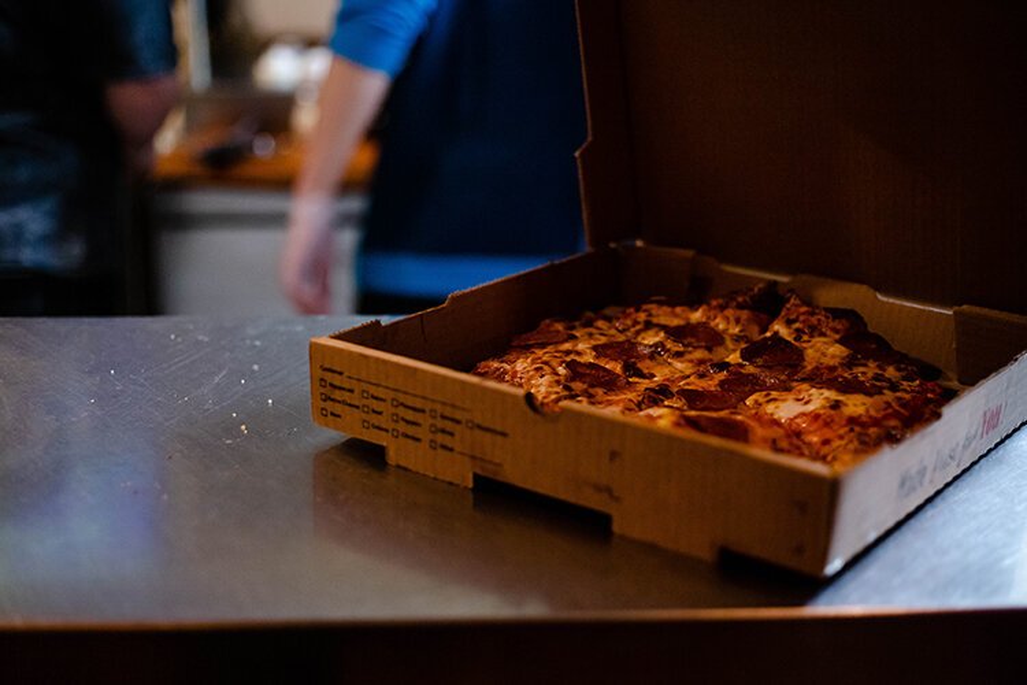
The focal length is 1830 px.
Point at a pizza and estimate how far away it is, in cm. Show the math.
Pixel: (731, 374)
Endpoints: (481, 362), (953, 391)
Size in pixels = √((953 − 481)² + (391 − 362)²) = 473 px
Actual size ≈ 32.0 cm
Distance from the camera = focal length × actual size / size in pixels = 1830 × 32.0 / 473 = 123.8 cm
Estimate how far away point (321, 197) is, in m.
1.721
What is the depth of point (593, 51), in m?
1.341
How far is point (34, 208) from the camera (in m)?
1.780
